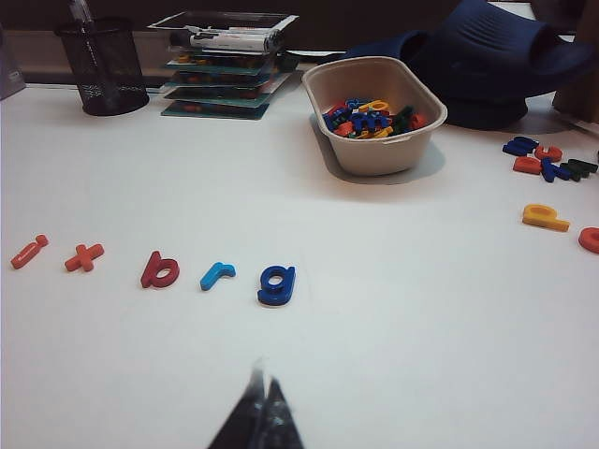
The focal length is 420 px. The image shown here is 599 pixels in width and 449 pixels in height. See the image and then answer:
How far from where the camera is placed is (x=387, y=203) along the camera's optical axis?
36.6cm

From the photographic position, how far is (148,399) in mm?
225

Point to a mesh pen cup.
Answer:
[100, 68]

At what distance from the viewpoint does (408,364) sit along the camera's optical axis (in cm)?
23.8

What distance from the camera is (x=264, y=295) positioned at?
0.913 feet

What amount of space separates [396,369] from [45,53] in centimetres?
76.9

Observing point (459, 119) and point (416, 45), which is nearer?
point (459, 119)

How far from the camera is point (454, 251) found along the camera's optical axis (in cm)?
31.4

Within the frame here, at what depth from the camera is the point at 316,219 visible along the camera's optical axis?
35.0 cm

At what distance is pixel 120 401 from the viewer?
0.738ft

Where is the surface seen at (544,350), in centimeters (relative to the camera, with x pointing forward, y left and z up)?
(24.3, -13.6, -7.2)

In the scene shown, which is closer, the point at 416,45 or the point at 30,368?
the point at 30,368

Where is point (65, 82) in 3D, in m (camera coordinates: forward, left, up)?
(0.656, 0.366, 0.215)

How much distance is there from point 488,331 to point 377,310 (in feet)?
0.215

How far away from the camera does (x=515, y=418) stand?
0.693 ft

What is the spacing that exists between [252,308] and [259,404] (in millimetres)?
188

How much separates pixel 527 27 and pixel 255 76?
30.5 cm
